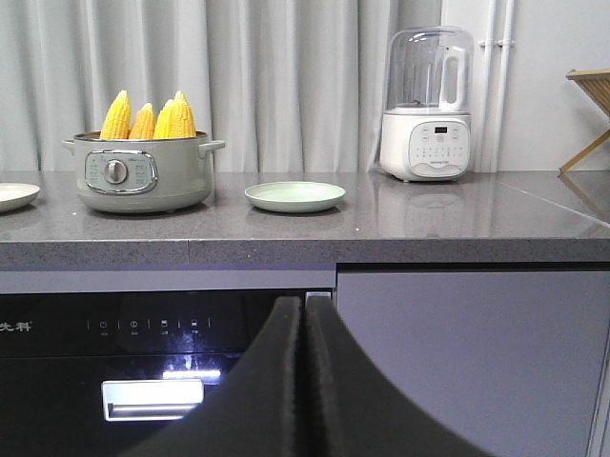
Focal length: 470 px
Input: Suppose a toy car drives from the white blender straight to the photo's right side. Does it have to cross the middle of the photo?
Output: no
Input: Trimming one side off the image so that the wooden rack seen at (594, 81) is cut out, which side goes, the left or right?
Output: right
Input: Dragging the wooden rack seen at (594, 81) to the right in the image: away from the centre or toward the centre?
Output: away from the centre
